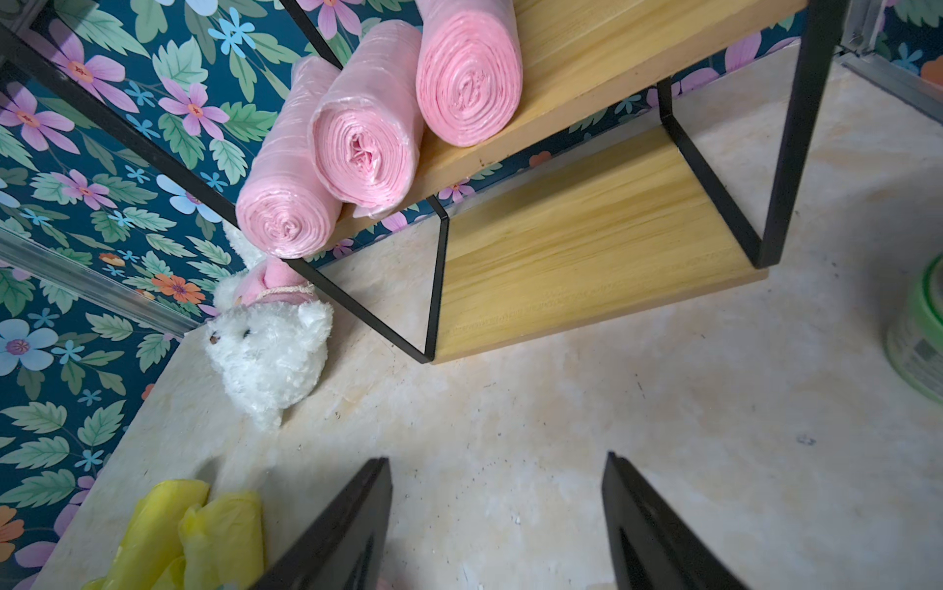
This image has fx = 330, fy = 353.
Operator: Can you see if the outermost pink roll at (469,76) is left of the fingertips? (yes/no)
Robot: yes
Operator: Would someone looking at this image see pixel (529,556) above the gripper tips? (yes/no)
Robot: No.
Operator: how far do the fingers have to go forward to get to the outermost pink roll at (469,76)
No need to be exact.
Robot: Something like 10 cm.
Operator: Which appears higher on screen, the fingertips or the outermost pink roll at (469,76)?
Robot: The outermost pink roll at (469,76) is higher in the shot.
